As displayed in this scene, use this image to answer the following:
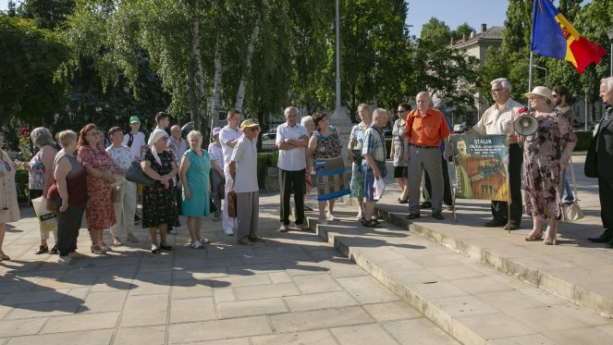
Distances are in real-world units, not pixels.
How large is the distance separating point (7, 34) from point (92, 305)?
16.0 metres

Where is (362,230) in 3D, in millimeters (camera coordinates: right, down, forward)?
(856, 884, 8066)

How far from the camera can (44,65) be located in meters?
17.5

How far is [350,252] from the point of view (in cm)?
687

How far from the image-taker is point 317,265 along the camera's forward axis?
21.8 ft

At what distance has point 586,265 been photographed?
500cm

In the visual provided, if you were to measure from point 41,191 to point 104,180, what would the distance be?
1.61 metres

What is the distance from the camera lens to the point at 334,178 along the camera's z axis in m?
8.68

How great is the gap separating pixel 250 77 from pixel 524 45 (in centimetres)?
4815

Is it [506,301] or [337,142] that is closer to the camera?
[506,301]

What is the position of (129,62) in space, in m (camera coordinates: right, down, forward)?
(-5.06, -3.15, 15.17)

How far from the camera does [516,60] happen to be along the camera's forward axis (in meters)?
53.6

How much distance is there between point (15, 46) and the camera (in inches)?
706

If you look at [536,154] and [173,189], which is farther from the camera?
[173,189]

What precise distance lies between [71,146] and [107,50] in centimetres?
1672

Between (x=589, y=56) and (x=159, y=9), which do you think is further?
(x=159, y=9)

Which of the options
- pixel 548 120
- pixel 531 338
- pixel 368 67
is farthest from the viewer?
pixel 368 67

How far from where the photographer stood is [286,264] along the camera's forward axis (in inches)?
265

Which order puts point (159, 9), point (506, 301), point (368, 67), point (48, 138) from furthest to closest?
point (368, 67) > point (159, 9) > point (48, 138) > point (506, 301)

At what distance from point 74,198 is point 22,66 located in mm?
13418

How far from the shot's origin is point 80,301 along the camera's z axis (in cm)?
555

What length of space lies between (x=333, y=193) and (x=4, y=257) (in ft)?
16.2

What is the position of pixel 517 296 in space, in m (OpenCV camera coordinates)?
(1.85, 1.09, 4.69)
